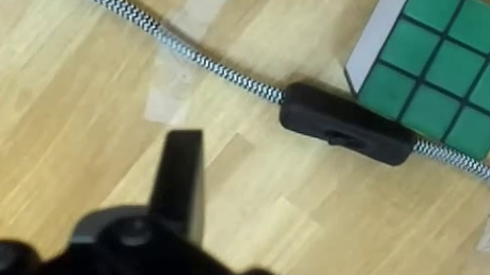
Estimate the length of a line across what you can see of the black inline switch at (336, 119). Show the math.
True size ≈ 5.9 cm
Endpoints: (283, 101), (412, 146)
Apparent size = √((412 − 283)² + (146 − 101)²) = 137 px
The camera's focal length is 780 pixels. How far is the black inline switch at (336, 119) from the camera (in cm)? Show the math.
Depth = focal length × true size / apparent size = 780 × 5.9 / 137 = 33.6 cm
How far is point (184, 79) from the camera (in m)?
0.35
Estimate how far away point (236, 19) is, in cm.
34.4
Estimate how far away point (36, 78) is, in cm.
35.0
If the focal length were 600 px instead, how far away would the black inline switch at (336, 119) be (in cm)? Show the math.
Depth = focal length × true size / apparent size = 600 × 5.9 / 137 = 25.8 cm
